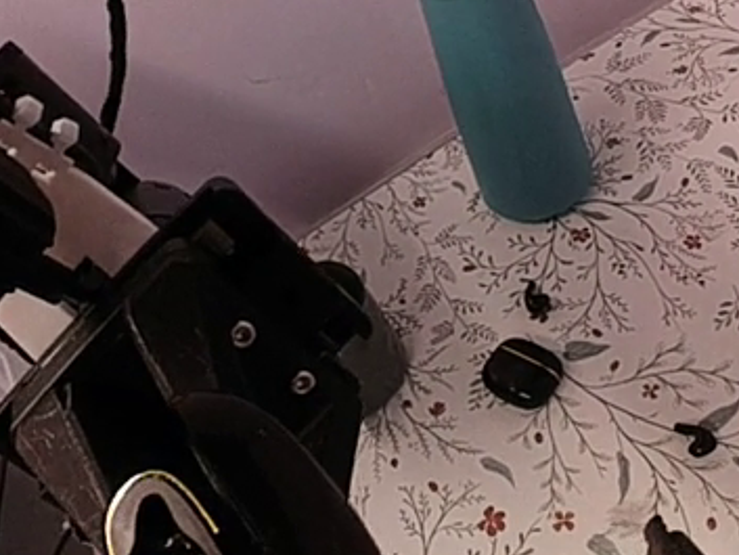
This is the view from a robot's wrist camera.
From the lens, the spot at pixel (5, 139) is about 152mm away.
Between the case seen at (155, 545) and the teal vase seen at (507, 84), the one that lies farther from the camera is the teal vase.
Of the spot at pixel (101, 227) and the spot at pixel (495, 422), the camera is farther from the spot at pixel (495, 422).
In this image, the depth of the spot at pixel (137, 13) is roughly 570mm.
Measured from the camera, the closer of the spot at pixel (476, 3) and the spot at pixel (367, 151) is the spot at pixel (476, 3).
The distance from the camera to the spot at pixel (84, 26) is 556mm.
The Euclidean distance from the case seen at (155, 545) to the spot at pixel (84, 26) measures 551mm.
